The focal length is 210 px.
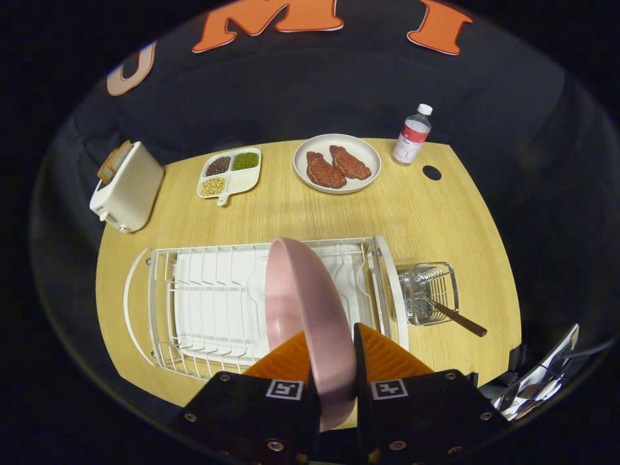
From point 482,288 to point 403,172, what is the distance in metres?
0.354

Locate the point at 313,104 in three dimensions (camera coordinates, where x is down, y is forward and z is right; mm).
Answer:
(-387, 461, -4)

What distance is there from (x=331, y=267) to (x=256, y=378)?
291 mm

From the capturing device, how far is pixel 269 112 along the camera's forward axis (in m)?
0.485

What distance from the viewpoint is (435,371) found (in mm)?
249

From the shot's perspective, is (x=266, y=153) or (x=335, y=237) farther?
(x=266, y=153)

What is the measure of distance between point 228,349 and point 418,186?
1.779 feet

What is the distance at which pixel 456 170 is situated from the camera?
17.94 inches

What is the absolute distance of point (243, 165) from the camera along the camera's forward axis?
465 mm

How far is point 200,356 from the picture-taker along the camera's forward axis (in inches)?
10.94

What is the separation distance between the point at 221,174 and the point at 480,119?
0.769 meters

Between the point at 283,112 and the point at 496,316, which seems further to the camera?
the point at 283,112

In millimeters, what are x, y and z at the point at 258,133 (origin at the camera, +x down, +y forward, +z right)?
(-339, 558, -165)

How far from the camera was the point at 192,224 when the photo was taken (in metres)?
0.412

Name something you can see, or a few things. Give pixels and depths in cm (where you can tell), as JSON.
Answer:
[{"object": "spoon", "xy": [457, 318], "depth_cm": 20.3}, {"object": "white wire dish rack", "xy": [203, 303]}, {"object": "pink plate", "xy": [306, 309], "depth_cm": 9.2}, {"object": "wire basket", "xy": [428, 290]}]

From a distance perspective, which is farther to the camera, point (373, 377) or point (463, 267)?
point (463, 267)

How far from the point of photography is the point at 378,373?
70 millimetres

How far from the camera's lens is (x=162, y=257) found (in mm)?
349
